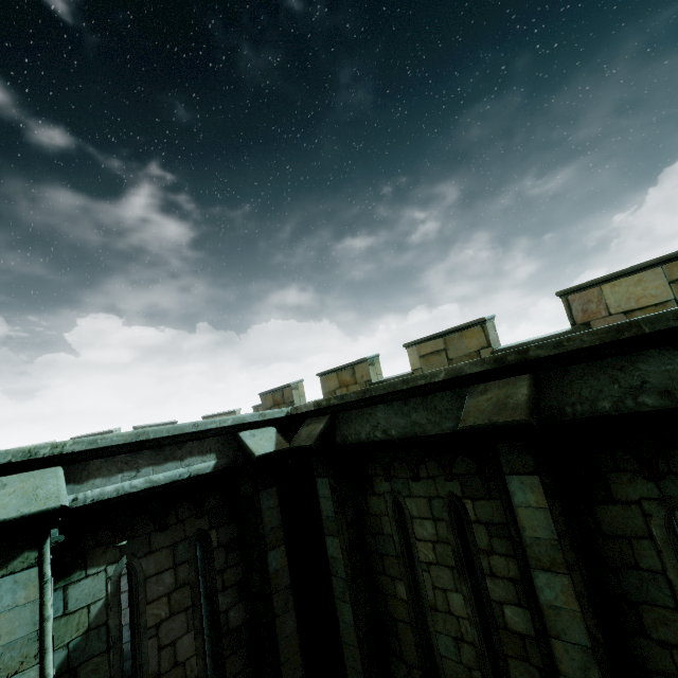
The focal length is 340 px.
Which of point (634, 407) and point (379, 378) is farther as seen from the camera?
point (379, 378)

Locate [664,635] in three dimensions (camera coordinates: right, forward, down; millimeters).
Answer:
(2994, 3115, 2721)

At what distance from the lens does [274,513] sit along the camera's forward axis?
5.72 metres

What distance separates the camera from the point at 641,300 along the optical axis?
590cm

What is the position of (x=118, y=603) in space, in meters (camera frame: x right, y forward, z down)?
(-2.88, 4.41, 3.44)

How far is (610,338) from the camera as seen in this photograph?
314cm

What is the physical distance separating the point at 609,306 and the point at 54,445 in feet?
29.2

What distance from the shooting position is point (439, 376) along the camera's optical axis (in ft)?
14.3

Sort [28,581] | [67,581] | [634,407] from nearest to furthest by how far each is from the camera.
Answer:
[634,407] < [28,581] < [67,581]

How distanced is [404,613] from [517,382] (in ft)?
13.3

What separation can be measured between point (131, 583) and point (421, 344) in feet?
24.2

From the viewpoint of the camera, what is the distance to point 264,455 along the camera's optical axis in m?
5.47

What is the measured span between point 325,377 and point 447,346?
461cm

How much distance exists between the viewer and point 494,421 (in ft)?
11.3

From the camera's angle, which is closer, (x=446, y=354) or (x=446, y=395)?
(x=446, y=395)

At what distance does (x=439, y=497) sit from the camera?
4.75 m

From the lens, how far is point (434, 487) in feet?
15.7

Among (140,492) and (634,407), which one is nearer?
(634,407)

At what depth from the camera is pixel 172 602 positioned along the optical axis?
4797mm

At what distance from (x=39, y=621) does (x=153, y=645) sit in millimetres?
1594

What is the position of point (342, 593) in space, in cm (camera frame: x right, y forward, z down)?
(6, 539, 405)

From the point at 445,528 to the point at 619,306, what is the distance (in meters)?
5.01

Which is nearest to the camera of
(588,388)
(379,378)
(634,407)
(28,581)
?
(634,407)
